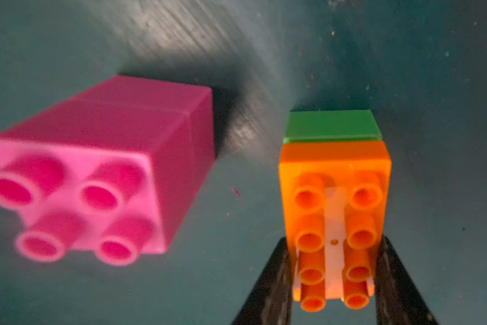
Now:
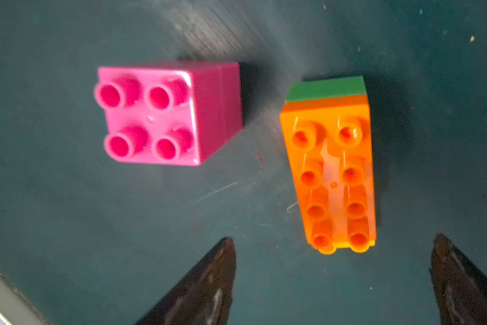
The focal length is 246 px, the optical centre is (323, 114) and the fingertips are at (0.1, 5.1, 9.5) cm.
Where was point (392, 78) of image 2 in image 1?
[401, 121]
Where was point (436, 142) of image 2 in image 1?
[433, 183]
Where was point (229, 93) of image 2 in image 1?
[199, 133]
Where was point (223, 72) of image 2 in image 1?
[192, 116]
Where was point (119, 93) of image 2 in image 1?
[28, 190]
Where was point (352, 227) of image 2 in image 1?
[351, 289]
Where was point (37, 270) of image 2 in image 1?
out of view
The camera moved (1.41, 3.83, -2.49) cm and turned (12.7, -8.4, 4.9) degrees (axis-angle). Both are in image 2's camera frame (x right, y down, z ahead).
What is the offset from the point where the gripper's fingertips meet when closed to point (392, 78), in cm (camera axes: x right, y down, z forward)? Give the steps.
Match in image 1: (401, 121)
Lens distortion: small
Corrected for the turn = (401, 121) rotated by (-12.7, 8.4, -4.9) degrees = (449, 170)
Shift in y = 170 - 78 = 92 px
Pixels from centre = 170 - 114 = 56 px
Depth = (focal length * move down - pixels from centre * move ahead) / shift = (246 * 3.83 - 56 * (-2.49)) / 92 = (942.18 - (-139.44)) / 92 = 1081.62 / 92 = 11.8 cm
Right of the camera = (x - centre x) * depth / focal length = (392 - 323) * 11.8 / 246 = 3.3 cm
Down from the camera = (y - centre y) * depth / focal length = (78 - 114) * 11.8 / 246 = -1.7 cm
From the fingertips = (right, down, depth) - fingertips = (3.3, -1.7, 11.8) - (0.1, 5.1, 9.5) = (3.2, -6.8, 2.3) cm
Between the fingers? no
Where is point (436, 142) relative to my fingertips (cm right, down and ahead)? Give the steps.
Match in image 1: (433, 183)
Lens distortion: small
Corrected for the turn = (433, 183) rotated by (-12.7, 8.4, -4.9) degrees = (503, 243)
Shift in y = 243 - 142 = 101 px
Pixels from centre = 243 - 114 = 129 px
Depth = (focal length * move down - pixels from centre * move ahead) / shift = (246 * 3.83 - 129 * (-2.49)) / 101 = (942.18 - (-321.21)) / 101 = 1263.39 / 101 = 12.5 cm
Right of the camera = (x - centre x) * depth / focal length = (436 - 323) * 12.5 / 246 = 5.7 cm
Down from the camera = (y - centre y) * depth / focal length = (142 - 114) * 12.5 / 246 = 1.4 cm
From the fingertips = (right, down, depth) - fingertips = (5.7, 1.4, 12.5) - (0.1, 5.1, 9.5) = (5.6, -3.7, 3.0) cm
Between the fingers? no
